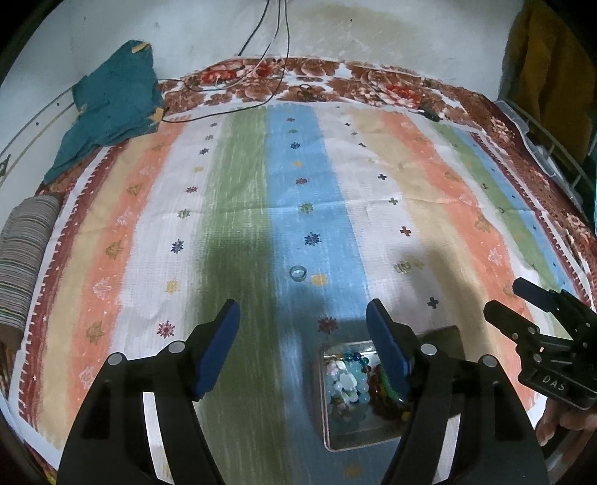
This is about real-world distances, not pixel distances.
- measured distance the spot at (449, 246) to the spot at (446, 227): 38 millimetres.
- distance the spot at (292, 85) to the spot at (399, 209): 579 millimetres.
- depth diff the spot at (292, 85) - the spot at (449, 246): 315 millimetres.
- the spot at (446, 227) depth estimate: 327 millimetres.
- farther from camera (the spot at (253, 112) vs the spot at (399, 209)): The spot at (253, 112).
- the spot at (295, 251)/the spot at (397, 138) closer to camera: The spot at (295, 251).
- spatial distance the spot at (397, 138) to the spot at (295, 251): 407 millimetres.
